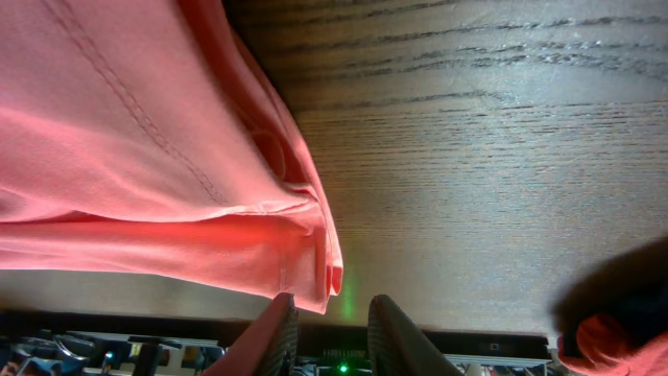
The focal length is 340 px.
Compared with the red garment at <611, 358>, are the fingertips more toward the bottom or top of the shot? Top
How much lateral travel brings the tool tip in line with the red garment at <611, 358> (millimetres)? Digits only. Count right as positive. 154
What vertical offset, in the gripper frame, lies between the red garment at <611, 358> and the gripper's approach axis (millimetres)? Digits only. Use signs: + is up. -91
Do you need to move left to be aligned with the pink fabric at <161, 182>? Yes
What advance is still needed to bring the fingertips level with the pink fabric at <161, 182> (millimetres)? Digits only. 18
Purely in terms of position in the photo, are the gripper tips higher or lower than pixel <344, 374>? Higher
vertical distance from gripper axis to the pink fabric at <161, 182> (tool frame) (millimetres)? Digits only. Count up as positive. 31
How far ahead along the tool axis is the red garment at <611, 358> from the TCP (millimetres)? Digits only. 58
